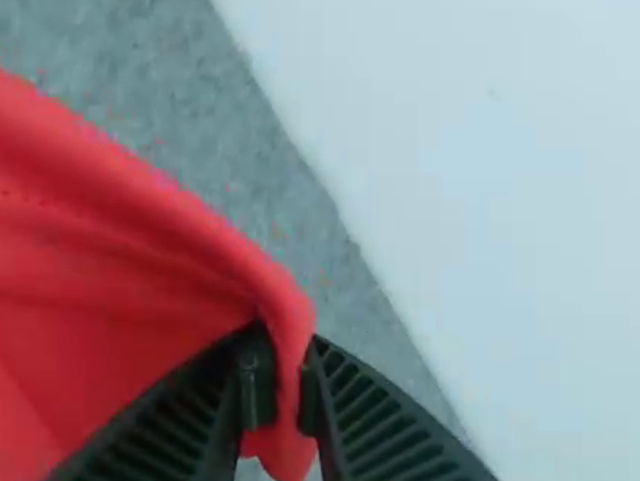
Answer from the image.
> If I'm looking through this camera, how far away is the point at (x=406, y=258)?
About 445 millimeters
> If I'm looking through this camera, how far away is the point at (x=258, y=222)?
About 396 millimeters
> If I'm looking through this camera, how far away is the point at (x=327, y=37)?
About 385 millimeters
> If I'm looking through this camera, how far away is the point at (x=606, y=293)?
About 374 millimeters
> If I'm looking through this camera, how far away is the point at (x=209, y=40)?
About 390 millimeters
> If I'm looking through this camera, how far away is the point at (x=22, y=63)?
About 300 millimeters
